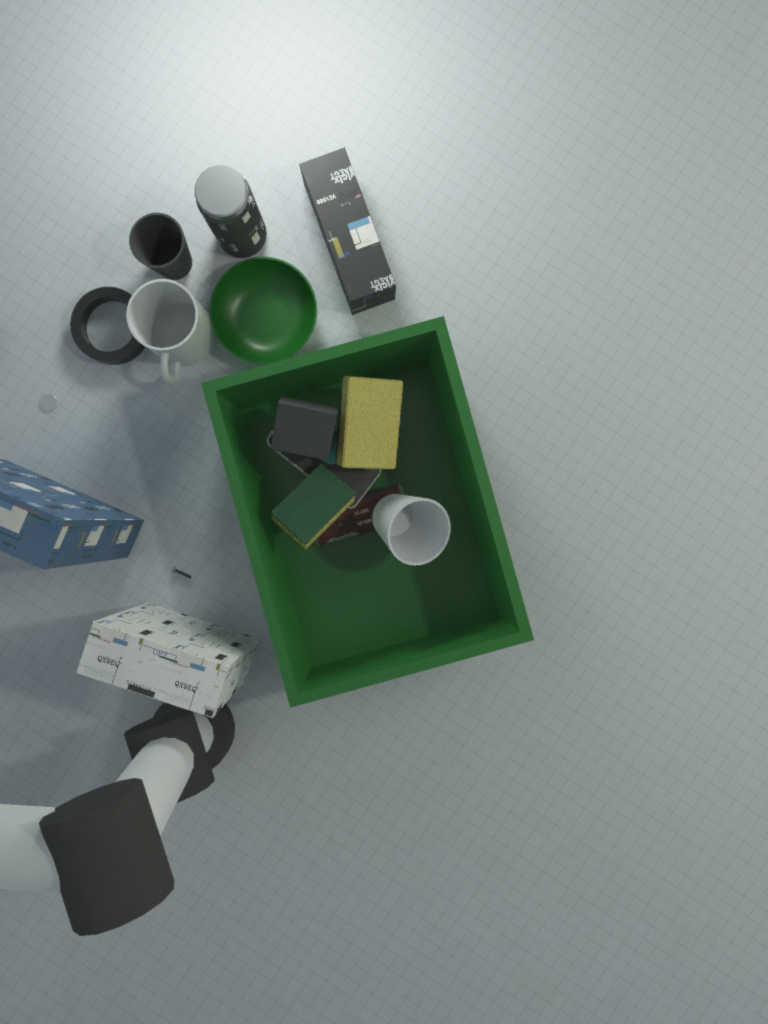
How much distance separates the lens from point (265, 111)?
43.76 inches

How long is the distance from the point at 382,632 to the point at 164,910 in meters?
0.492

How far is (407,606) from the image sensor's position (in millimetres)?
1100

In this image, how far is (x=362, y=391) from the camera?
0.955m

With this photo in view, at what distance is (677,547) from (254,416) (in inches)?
24.43

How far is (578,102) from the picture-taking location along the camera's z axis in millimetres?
1112

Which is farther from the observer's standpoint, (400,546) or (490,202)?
(490,202)

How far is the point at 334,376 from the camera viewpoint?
3.434 ft

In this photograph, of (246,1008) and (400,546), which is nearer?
(400,546)

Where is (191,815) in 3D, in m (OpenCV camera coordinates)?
(-0.269, 0.424, 1.100)

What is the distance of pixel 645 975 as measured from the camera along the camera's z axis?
3.599 feet

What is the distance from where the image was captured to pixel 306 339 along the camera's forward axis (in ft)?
3.500

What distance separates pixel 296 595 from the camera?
110.0cm

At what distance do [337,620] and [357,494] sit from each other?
186 millimetres

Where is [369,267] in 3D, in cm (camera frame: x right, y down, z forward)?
(-1.9, -32.3, 104.0)

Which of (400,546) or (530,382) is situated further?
(530,382)

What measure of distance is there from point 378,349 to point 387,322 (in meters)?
0.166

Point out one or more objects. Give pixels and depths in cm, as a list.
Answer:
- mug (169,324): 110.4 cm
